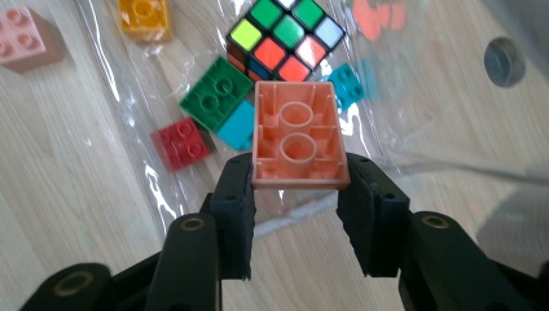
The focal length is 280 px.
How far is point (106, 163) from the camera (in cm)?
21.2
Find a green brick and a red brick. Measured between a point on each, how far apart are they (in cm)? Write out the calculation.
Green brick: at (215, 93), depth ≈ 20.5 cm
Red brick: at (181, 141), depth ≈ 20.2 cm
Offset in the image plane ≈ 4.2 cm
Depth offset = 20.5 − 20.2 = 0.3 cm
Distance = √(offset in the image plane² + depth offset²) = √(4.2² + 0.3²) = 4.2 cm
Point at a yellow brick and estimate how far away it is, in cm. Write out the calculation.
Position in the image: (145, 16)
Edges: (119, 21), (168, 21)
Span in the image = 168 − 119 = 49 px
Physical span ≈ 3.3 cm
Distance from the camera = focal length × physical span / span in the image = 280 × 3.3 / 49 = 18.9 cm
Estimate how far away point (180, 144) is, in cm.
20.2
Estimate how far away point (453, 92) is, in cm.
26.4
